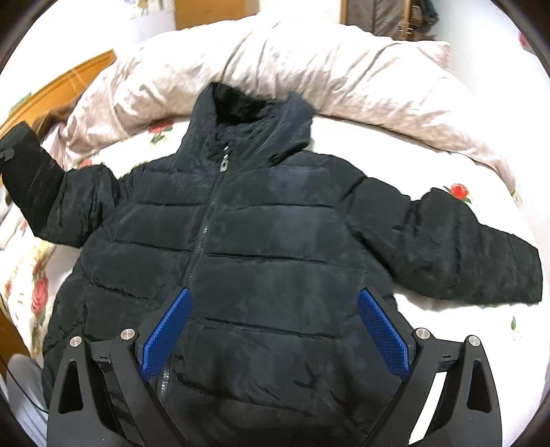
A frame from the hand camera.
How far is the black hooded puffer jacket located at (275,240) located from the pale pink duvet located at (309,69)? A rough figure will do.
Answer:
46 cm
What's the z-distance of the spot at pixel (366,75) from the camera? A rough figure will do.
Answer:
39 cm
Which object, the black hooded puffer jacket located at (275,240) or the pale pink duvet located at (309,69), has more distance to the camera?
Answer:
the pale pink duvet
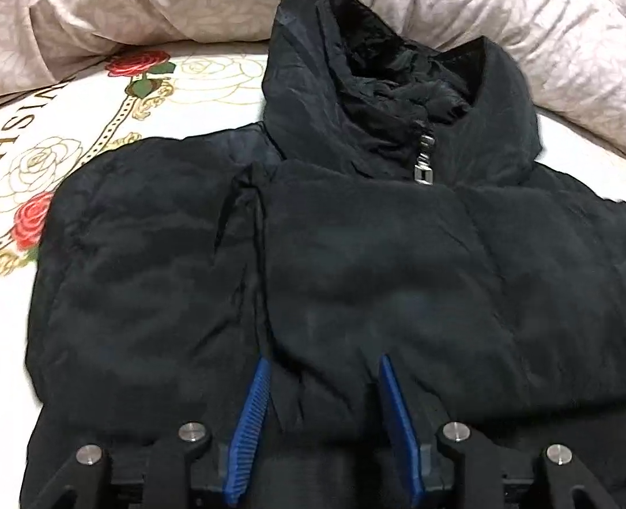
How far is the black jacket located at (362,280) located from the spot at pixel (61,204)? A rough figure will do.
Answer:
18 cm
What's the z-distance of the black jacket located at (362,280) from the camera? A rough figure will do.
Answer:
14 cm
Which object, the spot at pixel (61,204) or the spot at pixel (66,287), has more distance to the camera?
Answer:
the spot at pixel (61,204)
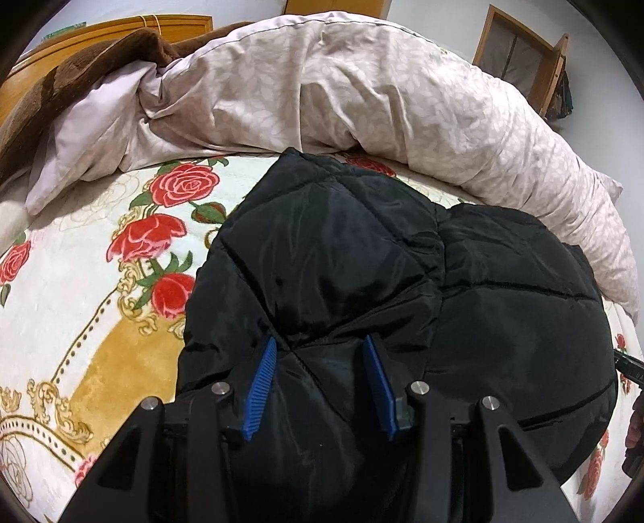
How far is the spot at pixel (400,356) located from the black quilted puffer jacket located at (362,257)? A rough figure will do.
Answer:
5 cm
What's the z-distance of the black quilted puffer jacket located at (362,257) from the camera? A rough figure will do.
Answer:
12 cm
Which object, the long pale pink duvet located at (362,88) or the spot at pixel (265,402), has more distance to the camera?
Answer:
the long pale pink duvet located at (362,88)
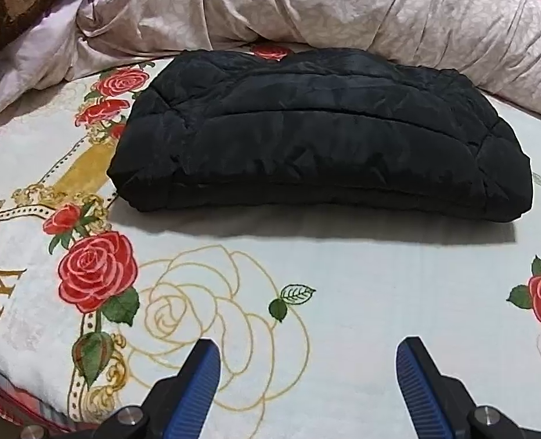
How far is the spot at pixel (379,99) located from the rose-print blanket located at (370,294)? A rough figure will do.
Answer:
21 cm
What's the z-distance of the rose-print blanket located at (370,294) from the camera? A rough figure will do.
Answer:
33 cm
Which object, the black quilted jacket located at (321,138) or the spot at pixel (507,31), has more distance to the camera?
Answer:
the spot at pixel (507,31)
